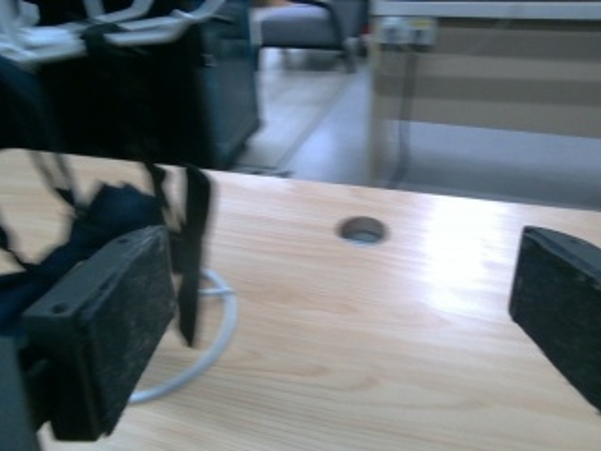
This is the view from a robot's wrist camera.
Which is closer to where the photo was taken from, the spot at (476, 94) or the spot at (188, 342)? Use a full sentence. Between the spot at (188, 342) and the spot at (476, 94), the nearer to the camera turns out to be the spot at (188, 342).
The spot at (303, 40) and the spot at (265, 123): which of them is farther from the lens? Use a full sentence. Of the spot at (303, 40) and the spot at (265, 123), the one with the larger depth is the spot at (303, 40).
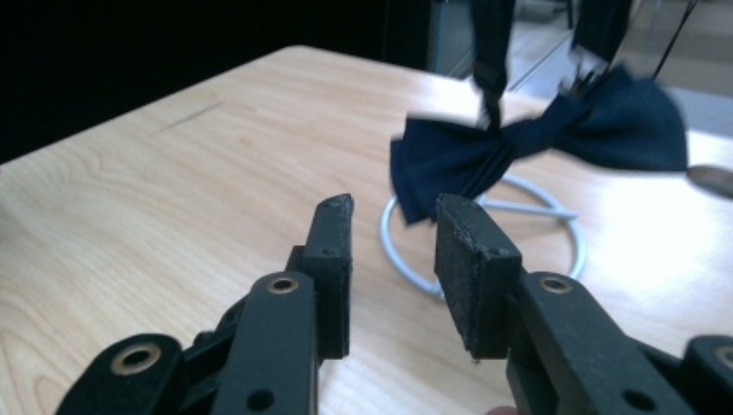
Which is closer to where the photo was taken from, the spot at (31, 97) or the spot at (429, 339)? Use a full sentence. Between the spot at (429, 339) and the spot at (31, 97), the nearer to the camera turns out to be the spot at (429, 339).
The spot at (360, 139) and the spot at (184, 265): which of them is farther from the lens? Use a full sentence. Of the spot at (360, 139) and the spot at (184, 265), the one with the larger depth is the spot at (360, 139).
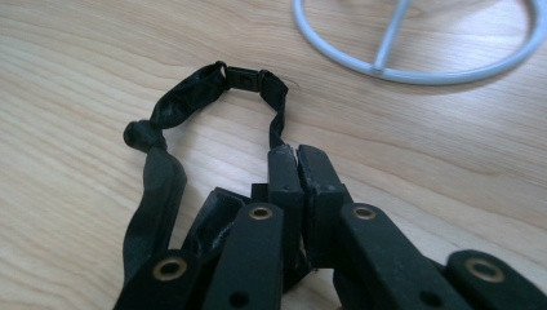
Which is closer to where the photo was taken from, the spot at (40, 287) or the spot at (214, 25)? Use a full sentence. Between the spot at (214, 25) and the spot at (40, 287), the nearer to the camera turns out to be the spot at (40, 287).
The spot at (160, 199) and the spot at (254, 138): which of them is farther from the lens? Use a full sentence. Of the spot at (160, 199) and the spot at (254, 138), the one with the larger depth is the spot at (254, 138).
